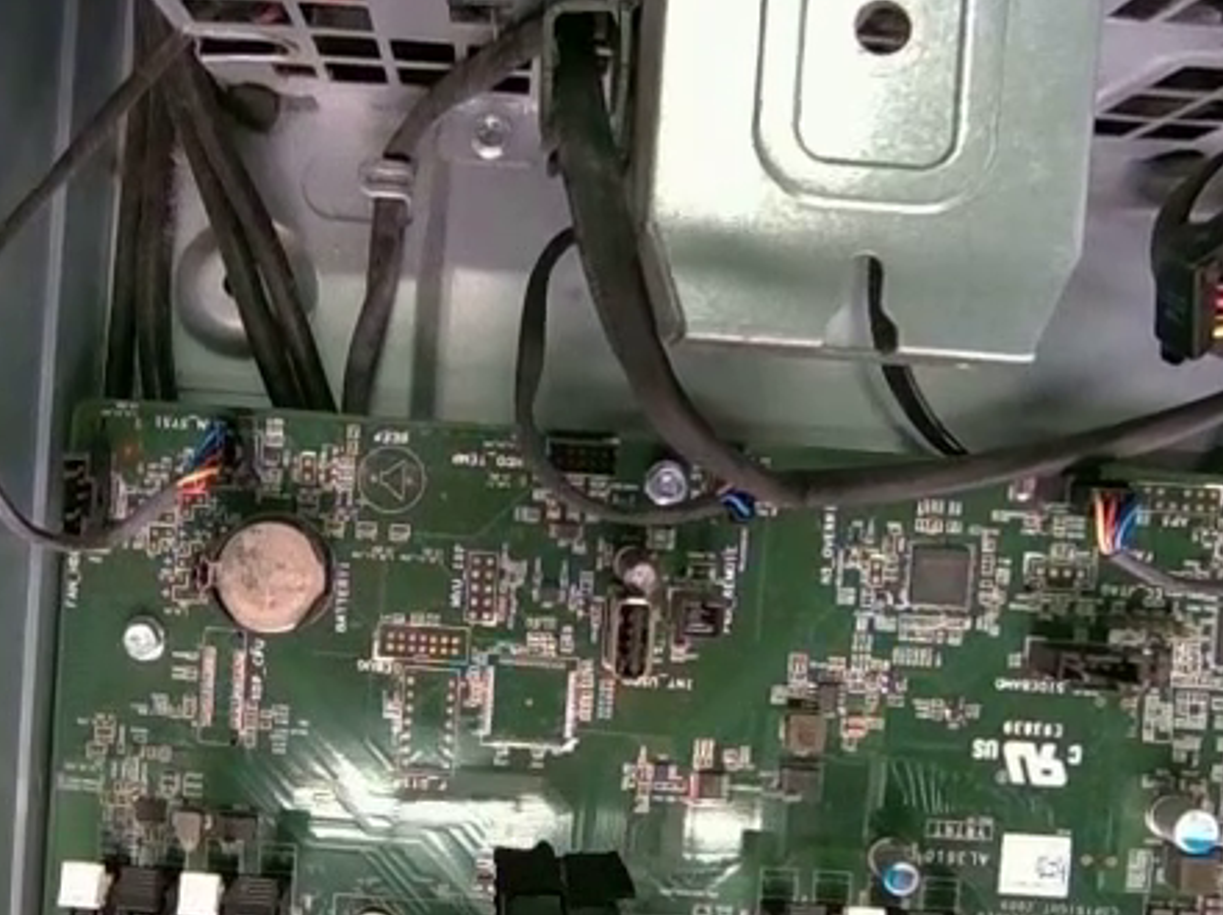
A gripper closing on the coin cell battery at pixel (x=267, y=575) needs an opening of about 2.2 cm.
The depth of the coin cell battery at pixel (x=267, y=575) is 19.7 cm.
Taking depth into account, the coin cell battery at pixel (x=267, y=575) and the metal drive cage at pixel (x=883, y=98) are 12.9 cm apart.
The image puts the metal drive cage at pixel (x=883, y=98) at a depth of 11.9 cm.
